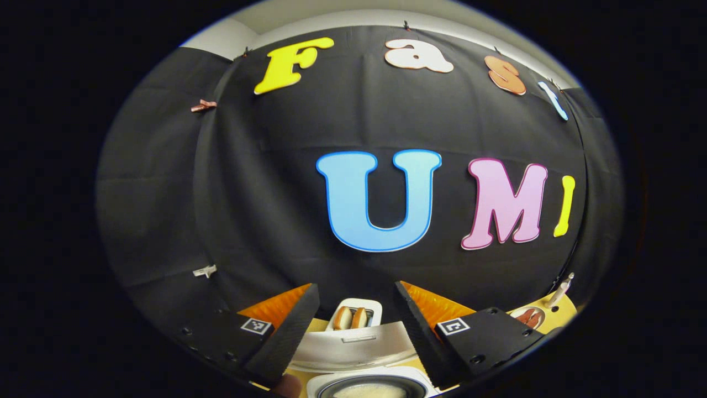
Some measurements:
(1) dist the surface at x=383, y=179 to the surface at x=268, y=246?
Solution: Roughly 41.8 centimeters.
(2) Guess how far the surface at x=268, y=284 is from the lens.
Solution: Roughly 51.3 centimeters.
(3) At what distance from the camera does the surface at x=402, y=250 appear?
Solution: Roughly 45.9 centimeters.
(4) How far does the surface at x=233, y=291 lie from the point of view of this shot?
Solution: Roughly 48.7 centimeters.
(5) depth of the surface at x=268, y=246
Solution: Roughly 50.2 centimeters.
